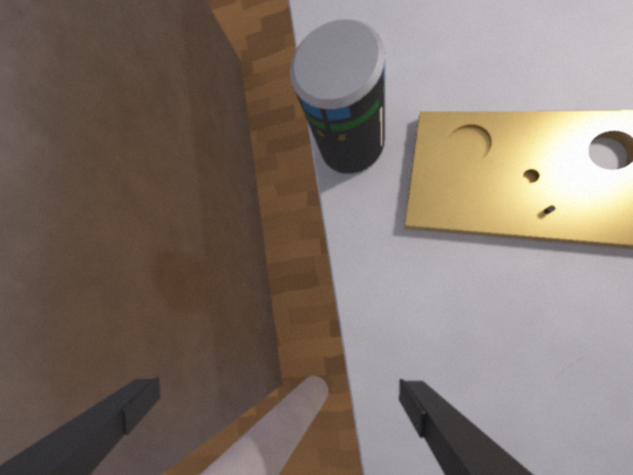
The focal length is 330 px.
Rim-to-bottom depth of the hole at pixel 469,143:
5 millimetres
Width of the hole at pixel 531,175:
13 millimetres
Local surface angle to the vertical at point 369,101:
0°
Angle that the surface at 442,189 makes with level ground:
0°
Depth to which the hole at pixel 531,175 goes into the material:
9 millimetres
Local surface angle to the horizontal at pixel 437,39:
0°
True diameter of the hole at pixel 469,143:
37 millimetres
